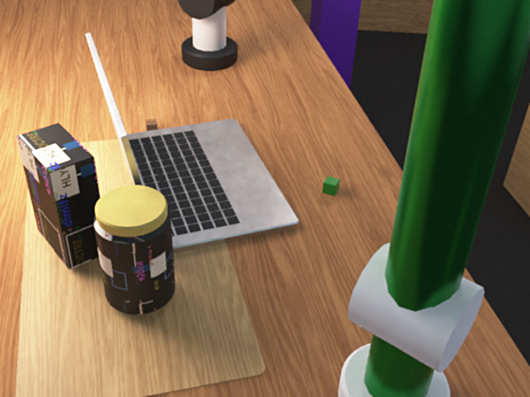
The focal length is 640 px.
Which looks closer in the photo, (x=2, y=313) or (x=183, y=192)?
(x=2, y=313)

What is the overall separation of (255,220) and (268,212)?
2.6 centimetres

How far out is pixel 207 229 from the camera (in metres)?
0.904

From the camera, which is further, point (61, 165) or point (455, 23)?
point (61, 165)

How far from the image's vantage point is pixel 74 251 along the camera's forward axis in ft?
2.737

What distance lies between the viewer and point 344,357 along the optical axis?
0.750 metres

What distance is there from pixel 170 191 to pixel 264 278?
22.0 cm

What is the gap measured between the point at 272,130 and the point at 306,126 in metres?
0.065

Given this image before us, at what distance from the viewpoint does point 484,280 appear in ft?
6.271

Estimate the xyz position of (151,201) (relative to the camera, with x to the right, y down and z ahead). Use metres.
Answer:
(-0.131, 0.003, 0.741)

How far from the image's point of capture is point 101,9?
1.571 m

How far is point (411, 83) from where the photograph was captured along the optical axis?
2.919 metres

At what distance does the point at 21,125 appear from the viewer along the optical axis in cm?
113.1

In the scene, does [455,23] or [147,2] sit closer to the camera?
[455,23]

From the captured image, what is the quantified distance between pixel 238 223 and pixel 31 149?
0.972ft

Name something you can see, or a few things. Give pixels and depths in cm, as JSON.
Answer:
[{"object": "box", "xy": [62, 192], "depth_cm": 77.5}, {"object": "block", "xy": [330, 185], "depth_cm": 99.0}]

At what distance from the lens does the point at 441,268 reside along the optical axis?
1.746 feet

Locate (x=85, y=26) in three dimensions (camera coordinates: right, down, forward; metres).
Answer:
(-0.415, -0.400, 1.488)
